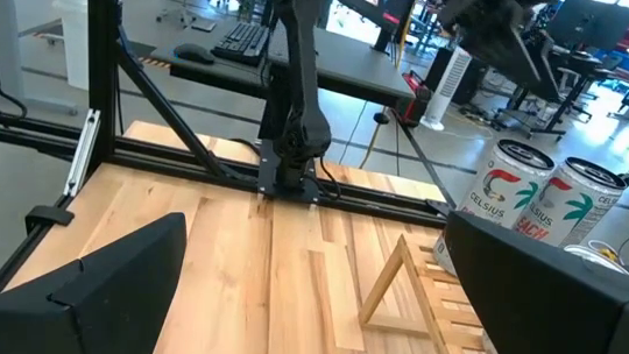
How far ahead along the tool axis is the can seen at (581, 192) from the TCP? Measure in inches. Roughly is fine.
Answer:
9
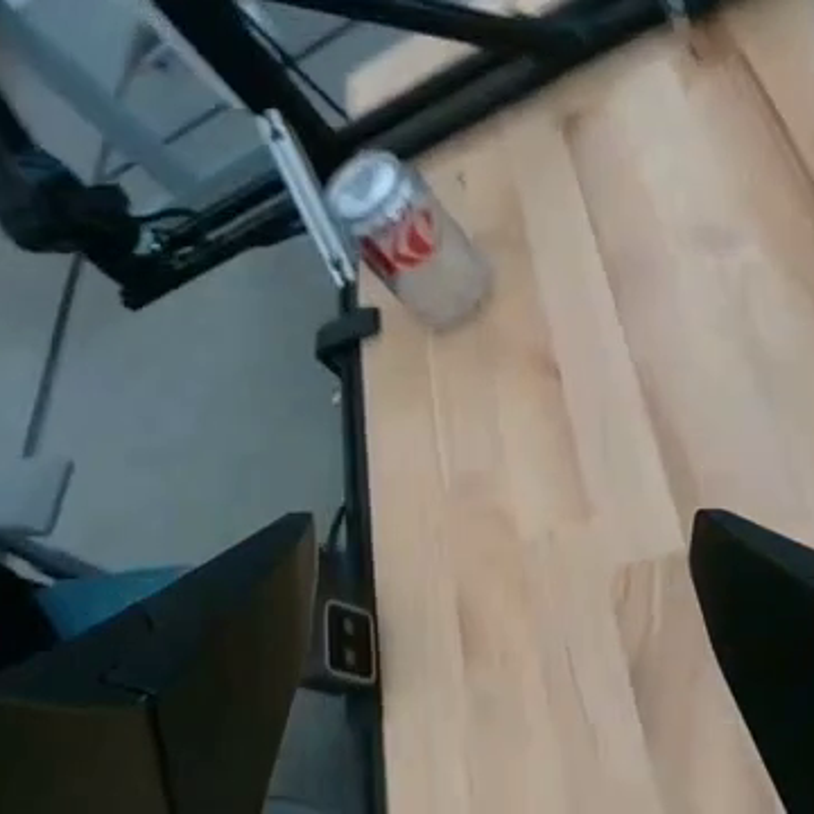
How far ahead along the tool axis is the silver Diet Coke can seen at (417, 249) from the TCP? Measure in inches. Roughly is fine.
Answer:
15
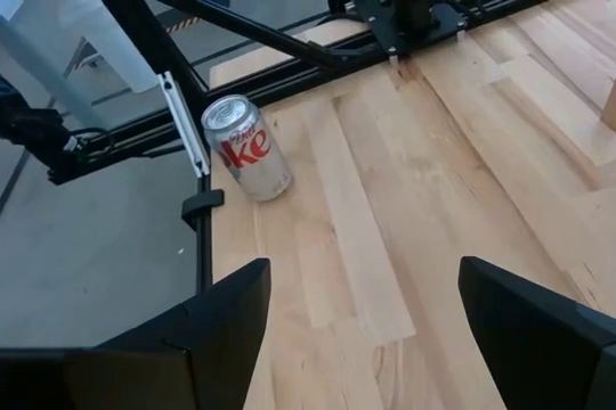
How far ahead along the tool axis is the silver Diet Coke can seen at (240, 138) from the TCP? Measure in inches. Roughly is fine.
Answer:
11
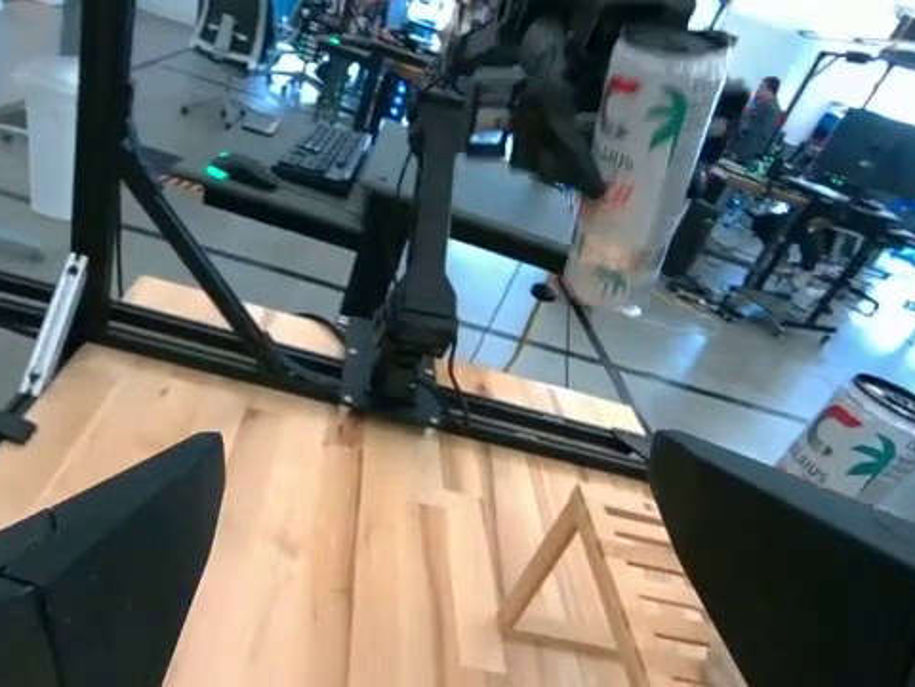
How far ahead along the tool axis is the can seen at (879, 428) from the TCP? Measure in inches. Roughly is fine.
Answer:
9
